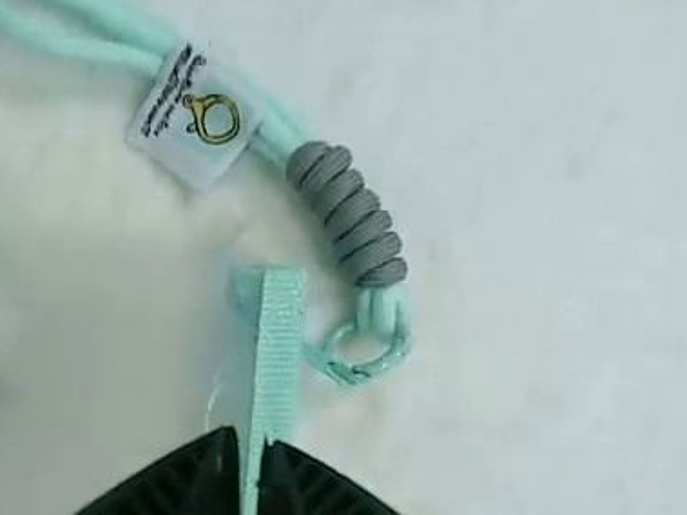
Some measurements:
Give the depth of the white tag at (x=200, y=120) relative to the camera. I need it in centimetres. Just the number.
22.2

Tell me the distance from the camera to the grey coil at (x=347, y=216). I need it in centimetres. Just the number.
21.3

Compute the depth of the surface at (x=358, y=211) in camera coordinates. I need it in centimetres. Just the number.
21.3

The surface at (x=430, y=463) is how far from the camera? I need it in centimetres. Just the number.
21.4

the depth at the surface at (x=109, y=256)? I need it in centimetres. Just the number.
21.3

Estimate the distance from the camera to the surface at (x=272, y=220). I need it in centimetres. Just the number.
22.2

Out of the surface at (x=0, y=459) and the surface at (x=441, y=55), which one is the farther away?
surface at (x=441, y=55)

